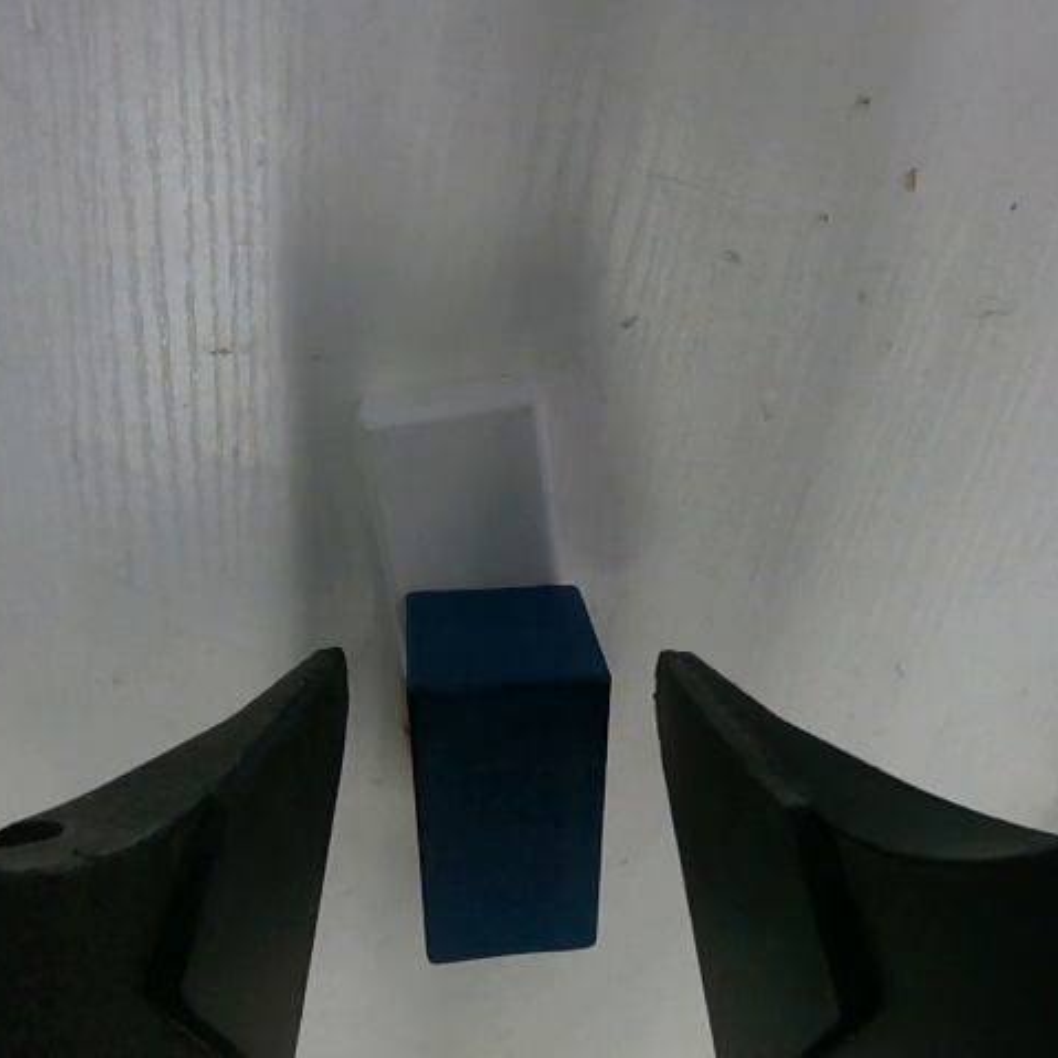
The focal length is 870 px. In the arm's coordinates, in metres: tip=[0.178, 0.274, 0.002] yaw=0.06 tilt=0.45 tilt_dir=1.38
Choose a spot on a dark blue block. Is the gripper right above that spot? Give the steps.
Dark blue block: pixel (509, 676)
Spot straight below the gripper: (511, 646)
Error right in the image ≈ -0.002 m
Error up in the image ≈ 0.009 m (measured in the arm's xy plane; from this camera angle, the point appears below the landing spot)
Image right, in the arm's axes = (cos(yaw), sin(yaw)) = (cos(0.06), sin(0.06)) = (0.998, 0.060)
Image up, in the arm's axes = (-sin(yaw), cos(yaw)) = (-0.060, 0.998)
Move = error right × image right + error up × image up = -0.002 × (0.998, 0.060) + 0.009 × (-0.060, 0.998) = (-0.003, 0.009) m
Target = tip + move = (0.178, 0.274) + (-0.003, 0.009) = (0.175, 0.283) m
Distance to move = √((-0.003)² + 0.009²) = 0.009 m
Lined up (within 0.02 m)? 0.009 < 0.02, so yes
